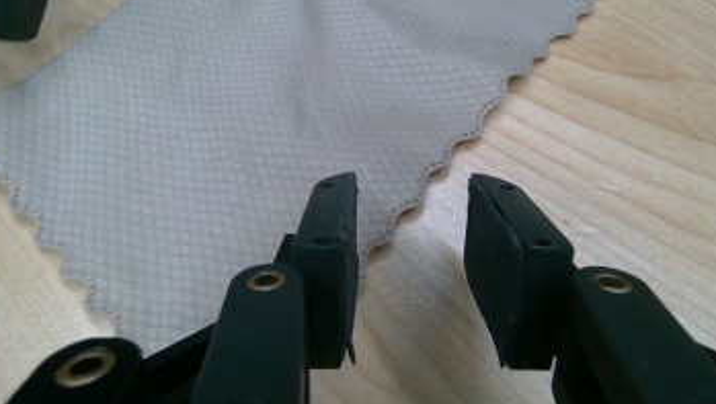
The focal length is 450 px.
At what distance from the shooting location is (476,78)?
5.53 inches

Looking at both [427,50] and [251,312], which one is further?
[427,50]

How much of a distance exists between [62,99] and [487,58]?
0.14 m

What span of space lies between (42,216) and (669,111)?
0.19 m

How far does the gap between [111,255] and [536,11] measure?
0.509 ft

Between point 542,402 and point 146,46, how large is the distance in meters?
0.16

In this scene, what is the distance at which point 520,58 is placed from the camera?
0.468 feet

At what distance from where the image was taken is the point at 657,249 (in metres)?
0.11

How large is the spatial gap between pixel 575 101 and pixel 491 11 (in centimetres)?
4.6

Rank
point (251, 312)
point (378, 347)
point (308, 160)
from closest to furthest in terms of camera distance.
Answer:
point (251, 312) < point (378, 347) < point (308, 160)

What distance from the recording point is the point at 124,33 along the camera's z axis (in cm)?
16.0

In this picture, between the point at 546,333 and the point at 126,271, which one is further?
the point at 126,271

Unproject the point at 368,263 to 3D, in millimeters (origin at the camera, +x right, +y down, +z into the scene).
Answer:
(3, 16, 117)

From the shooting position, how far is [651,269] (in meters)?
0.11

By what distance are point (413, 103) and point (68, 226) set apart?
10.6 cm

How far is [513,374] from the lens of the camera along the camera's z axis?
4.02 inches

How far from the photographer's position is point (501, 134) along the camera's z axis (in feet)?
0.43

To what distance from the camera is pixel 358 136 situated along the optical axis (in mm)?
134

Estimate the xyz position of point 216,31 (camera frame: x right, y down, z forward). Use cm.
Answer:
(-4.9, -6.0, 15.7)

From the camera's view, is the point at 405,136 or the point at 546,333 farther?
the point at 405,136

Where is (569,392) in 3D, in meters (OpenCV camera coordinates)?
(0.031, 0.028, 0.064)

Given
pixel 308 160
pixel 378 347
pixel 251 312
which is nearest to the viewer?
pixel 251 312

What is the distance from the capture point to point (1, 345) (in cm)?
11.4
